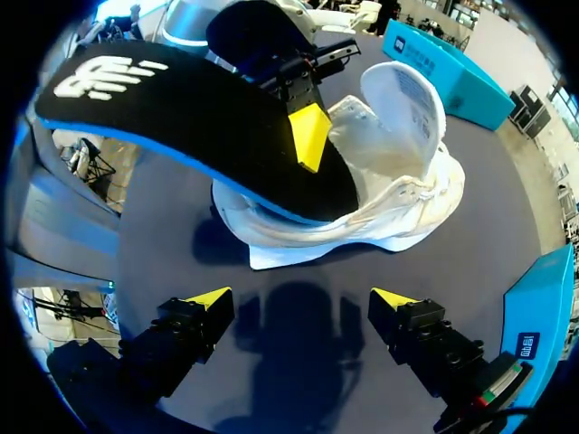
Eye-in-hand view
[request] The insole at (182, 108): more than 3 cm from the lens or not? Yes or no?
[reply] yes
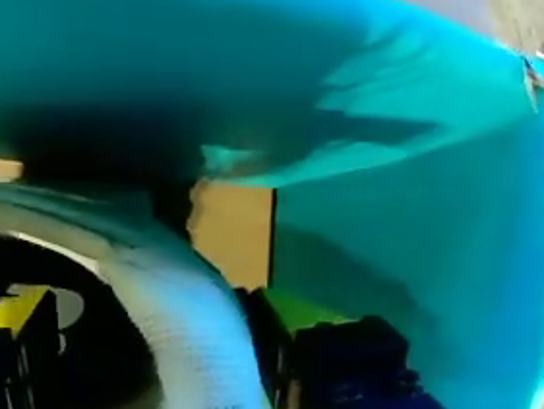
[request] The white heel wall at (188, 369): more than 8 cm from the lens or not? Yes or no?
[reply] no
